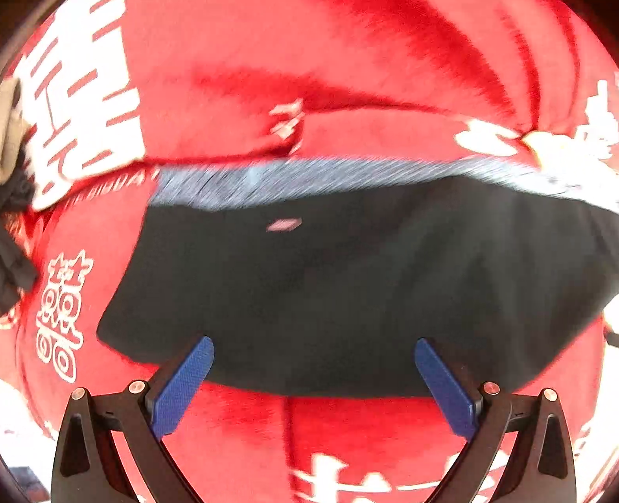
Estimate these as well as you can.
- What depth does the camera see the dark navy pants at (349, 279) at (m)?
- Approximately 0.172 m.
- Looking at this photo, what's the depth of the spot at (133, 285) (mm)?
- Estimated at 175 mm.
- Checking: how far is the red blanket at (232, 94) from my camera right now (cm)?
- Around 23.4 cm.
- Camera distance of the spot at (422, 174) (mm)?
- Approximately 206 mm.
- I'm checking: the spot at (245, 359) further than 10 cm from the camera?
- Yep
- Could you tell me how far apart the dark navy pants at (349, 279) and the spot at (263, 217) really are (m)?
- The distance is about 0.094 m.
